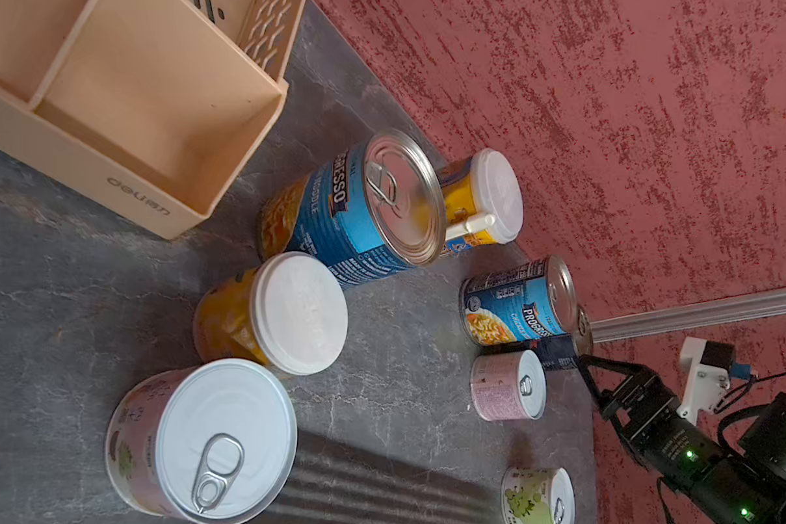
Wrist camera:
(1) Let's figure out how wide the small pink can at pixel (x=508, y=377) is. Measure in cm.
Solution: That'd be about 9.0 cm.
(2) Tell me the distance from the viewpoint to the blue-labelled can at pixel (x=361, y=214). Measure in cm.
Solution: 26.0 cm.
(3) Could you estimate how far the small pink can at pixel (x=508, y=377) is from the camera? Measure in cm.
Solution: It's about 49.8 cm away.
